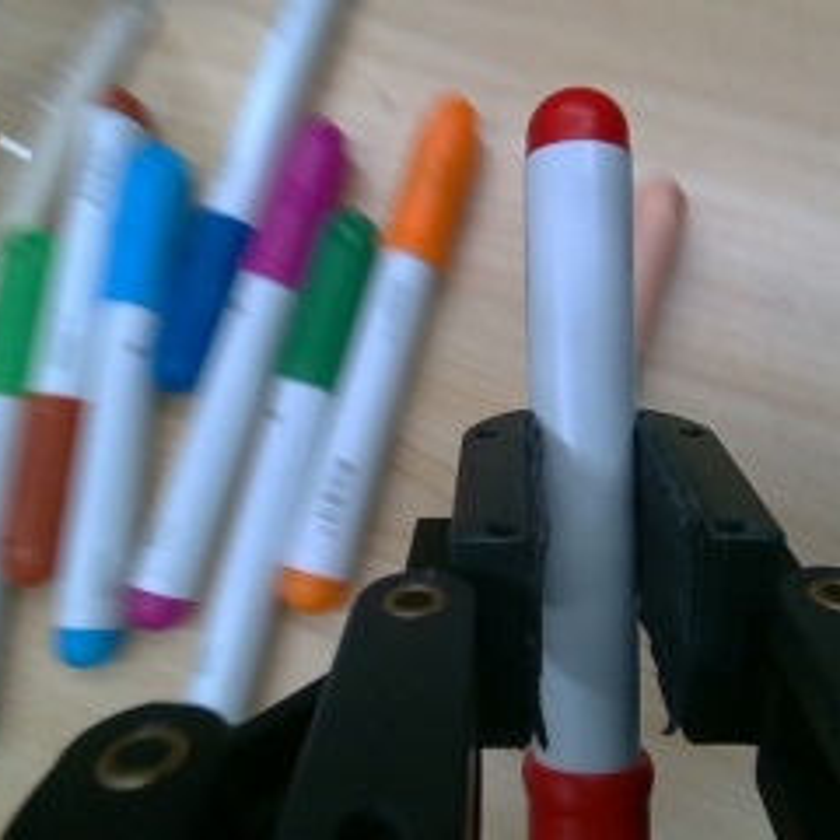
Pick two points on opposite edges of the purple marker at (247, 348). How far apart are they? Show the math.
Actual span ≈ 13.4 cm
Opposite edges: (148, 626), (328, 122)
Apparent span = √((328 − 148)² + (626 − 122)²) = 535 px
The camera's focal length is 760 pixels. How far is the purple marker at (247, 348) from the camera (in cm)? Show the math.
Depth = focal length × actual span ÷ apparent span = 760 × 13.4 ÷ 535 = 19.0 cm
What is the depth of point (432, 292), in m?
0.202
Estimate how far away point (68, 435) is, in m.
0.190
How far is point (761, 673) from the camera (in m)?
0.078
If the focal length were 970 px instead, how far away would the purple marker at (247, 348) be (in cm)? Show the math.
Depth = focal length × actual span ÷ apparent span = 970 × 13.4 ÷ 535 = 24.3 cm
